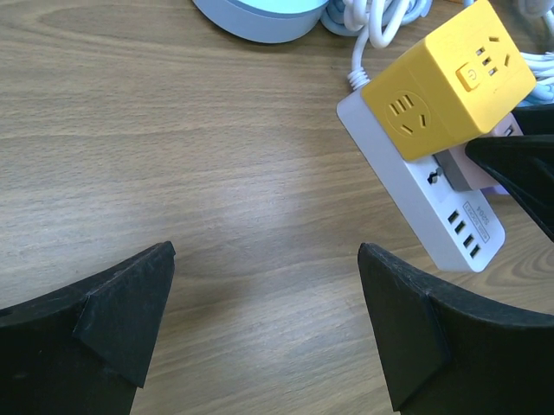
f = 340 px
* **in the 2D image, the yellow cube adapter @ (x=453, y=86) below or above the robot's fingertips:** above
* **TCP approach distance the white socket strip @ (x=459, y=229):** 0.061 metres
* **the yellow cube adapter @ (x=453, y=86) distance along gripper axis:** 0.071 metres
